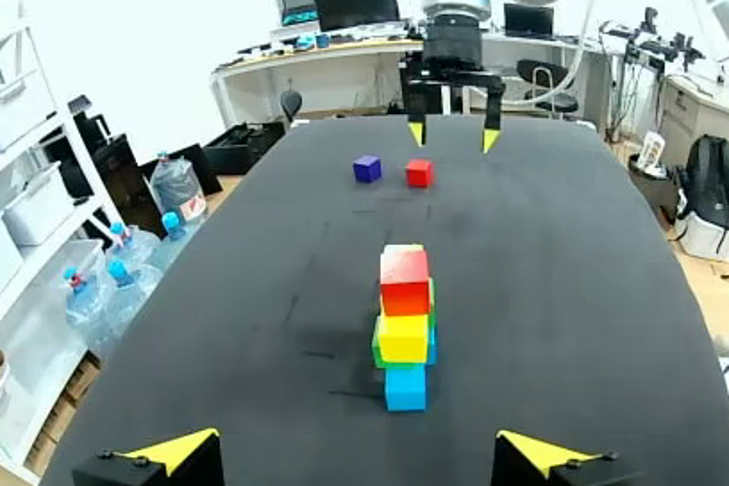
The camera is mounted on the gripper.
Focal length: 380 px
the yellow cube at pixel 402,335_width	3.1 cm.
